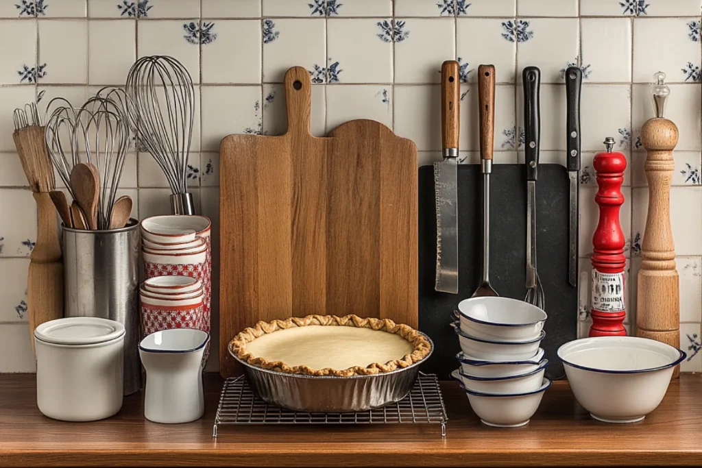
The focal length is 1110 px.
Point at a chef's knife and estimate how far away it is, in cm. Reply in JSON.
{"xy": [448, 182], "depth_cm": 139.4}
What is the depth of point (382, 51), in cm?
140.9
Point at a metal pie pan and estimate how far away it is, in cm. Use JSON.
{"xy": [331, 388], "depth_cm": 121.2}
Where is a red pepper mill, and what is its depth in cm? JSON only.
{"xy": [608, 246], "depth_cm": 138.9}
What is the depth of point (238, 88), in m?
1.409
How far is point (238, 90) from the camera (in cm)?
141.0
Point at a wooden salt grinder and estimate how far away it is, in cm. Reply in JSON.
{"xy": [659, 231], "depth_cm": 139.2}
